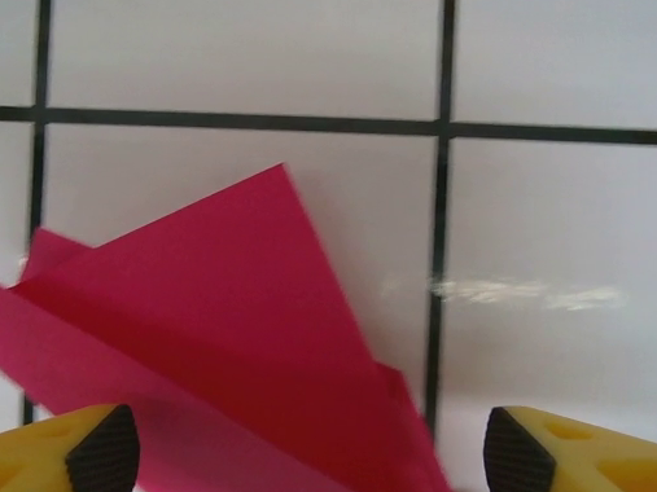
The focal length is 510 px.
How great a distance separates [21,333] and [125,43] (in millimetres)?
75

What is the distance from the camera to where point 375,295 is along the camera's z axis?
4.90 inches

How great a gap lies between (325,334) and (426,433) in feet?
0.113

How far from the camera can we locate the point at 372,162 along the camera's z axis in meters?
0.124

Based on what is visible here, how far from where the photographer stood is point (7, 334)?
0.119 meters

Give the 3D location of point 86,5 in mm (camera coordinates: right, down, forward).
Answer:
(-60, -59, 123)

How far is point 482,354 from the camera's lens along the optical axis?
0.125m

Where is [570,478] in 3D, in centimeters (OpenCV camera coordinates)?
(3.1, 3.0, 6.8)

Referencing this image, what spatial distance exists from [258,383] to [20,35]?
104 millimetres

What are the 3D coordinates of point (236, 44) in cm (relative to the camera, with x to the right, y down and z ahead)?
(-2.2, -4.9, 12.3)

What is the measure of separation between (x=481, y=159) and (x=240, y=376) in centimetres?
7.7

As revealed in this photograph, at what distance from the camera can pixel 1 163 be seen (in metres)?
0.123

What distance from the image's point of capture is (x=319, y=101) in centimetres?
12.3

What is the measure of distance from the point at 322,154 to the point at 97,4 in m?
0.067

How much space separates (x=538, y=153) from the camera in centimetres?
12.4

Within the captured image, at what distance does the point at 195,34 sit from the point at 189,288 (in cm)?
6.2

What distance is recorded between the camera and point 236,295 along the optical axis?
122 millimetres

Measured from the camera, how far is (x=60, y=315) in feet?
0.402
